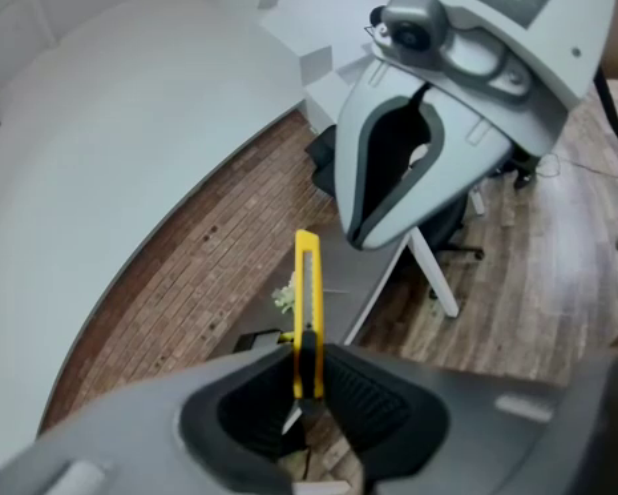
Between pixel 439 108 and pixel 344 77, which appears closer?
pixel 439 108

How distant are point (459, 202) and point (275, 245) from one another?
3.558 ft

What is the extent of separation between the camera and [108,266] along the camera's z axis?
2.299ft

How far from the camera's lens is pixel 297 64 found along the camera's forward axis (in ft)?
3.479

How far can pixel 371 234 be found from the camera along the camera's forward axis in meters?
0.119

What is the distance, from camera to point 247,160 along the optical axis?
3.811ft

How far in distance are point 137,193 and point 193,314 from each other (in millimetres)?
712

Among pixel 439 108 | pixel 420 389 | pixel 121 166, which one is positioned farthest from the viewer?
pixel 121 166

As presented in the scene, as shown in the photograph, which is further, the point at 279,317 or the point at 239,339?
the point at 279,317

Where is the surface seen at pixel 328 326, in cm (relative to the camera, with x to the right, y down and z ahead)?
(6.2, 23.8, 58.2)

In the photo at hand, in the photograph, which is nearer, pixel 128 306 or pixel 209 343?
pixel 128 306

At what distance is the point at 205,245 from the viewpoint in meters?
1.053

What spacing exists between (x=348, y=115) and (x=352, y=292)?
1.849 ft

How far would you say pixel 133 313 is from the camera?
84.9cm

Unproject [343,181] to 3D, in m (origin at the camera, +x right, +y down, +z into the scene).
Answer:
(0.023, -0.042, 0.126)

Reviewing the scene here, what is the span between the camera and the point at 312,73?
1.131m

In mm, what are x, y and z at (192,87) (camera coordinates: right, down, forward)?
(-568, -802, 745)

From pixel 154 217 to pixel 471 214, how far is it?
6.627 feet

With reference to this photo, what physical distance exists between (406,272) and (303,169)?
41.42 inches

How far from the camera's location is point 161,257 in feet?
3.059

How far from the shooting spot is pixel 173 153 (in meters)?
0.796

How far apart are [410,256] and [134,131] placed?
1.750m

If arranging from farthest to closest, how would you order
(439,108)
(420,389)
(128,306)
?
(128,306) > (439,108) > (420,389)
